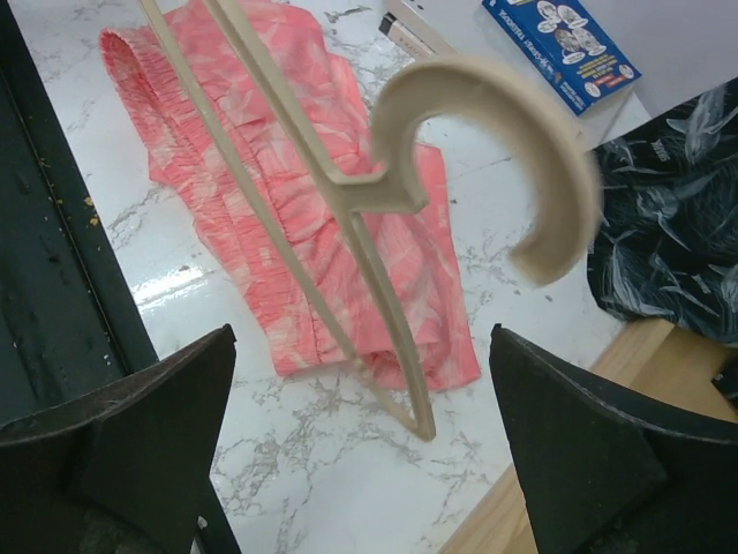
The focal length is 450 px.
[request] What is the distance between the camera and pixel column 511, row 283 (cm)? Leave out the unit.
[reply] 48.9
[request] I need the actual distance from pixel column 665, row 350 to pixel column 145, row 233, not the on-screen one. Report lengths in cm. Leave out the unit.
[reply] 56.4
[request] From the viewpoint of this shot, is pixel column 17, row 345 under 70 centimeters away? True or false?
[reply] true
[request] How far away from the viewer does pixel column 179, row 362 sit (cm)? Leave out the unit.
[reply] 11.1
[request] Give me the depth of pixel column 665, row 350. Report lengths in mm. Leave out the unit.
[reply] 510
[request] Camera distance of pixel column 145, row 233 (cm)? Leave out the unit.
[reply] 40.0
